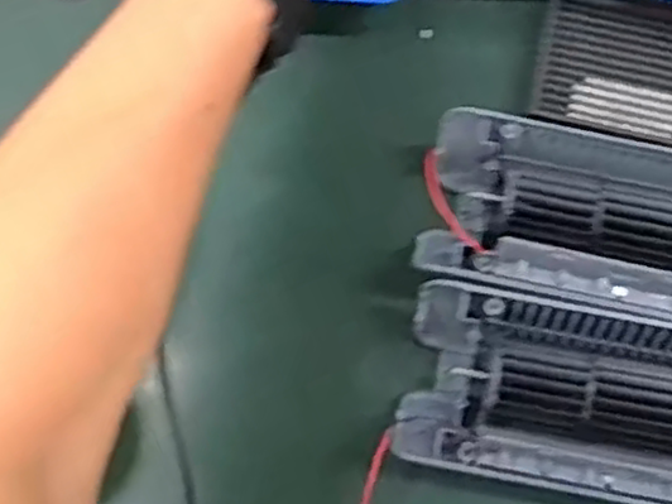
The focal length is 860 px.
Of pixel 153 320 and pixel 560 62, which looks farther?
pixel 560 62

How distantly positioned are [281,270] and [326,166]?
0.224 ft

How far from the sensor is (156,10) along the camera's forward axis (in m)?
0.33

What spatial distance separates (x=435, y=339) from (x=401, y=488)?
79mm

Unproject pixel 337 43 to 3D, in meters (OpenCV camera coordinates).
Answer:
(0.002, -0.122, 0.509)

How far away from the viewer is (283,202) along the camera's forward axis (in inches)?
19.61

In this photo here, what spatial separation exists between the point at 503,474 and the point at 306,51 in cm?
26.4

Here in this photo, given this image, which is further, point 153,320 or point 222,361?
point 222,361

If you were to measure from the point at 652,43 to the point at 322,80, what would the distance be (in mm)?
194

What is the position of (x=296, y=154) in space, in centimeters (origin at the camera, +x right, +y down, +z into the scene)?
(-2.2, -5.6, 50.4)

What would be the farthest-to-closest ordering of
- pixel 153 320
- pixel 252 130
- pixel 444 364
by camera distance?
1. pixel 252 130
2. pixel 444 364
3. pixel 153 320

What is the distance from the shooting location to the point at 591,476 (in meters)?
0.39

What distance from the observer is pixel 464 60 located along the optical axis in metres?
0.49

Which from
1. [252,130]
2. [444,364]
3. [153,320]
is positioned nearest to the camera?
[153,320]

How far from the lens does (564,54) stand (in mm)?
486

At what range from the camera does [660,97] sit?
479mm

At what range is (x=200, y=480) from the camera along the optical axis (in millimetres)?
456

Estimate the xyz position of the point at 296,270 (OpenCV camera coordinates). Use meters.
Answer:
(-0.021, 0.011, 0.490)

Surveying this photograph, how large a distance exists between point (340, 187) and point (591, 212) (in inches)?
6.07

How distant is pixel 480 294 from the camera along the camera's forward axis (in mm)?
410

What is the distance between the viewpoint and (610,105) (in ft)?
1.57

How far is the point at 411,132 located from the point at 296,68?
0.08 m
